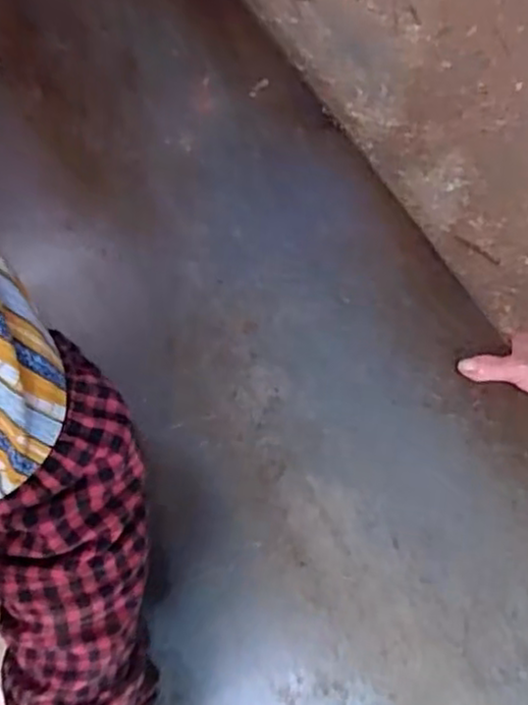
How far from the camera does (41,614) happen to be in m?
0.374

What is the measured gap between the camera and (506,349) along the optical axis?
0.612 meters

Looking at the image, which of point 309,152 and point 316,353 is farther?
point 309,152

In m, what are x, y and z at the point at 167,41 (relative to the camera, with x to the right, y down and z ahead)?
(-0.103, -0.326, 0.805)

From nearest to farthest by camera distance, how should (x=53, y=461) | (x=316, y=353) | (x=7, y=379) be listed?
(x=7, y=379), (x=53, y=461), (x=316, y=353)

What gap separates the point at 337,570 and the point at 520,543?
14.6 cm

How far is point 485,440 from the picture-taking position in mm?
592

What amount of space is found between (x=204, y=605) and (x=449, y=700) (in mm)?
195

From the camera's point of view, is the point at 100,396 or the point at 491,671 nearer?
the point at 100,396

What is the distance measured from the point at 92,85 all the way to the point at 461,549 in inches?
22.86

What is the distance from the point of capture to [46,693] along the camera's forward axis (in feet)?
1.233

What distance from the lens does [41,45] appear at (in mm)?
803

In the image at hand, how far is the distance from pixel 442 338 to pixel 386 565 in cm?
20.2

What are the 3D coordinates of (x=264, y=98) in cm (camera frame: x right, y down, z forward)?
(0.1, -25.7, 77.1)

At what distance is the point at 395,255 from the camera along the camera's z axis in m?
0.660

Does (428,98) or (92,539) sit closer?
(92,539)

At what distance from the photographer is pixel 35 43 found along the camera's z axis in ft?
2.648

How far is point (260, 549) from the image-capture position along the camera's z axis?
0.557 meters

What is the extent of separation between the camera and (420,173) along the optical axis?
1.664m

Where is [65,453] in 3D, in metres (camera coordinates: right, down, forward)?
(-0.095, 0.049, 0.340)

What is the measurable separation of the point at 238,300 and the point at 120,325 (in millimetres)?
108

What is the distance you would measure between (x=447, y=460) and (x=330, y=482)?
99 millimetres

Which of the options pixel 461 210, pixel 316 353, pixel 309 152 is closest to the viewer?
pixel 316 353
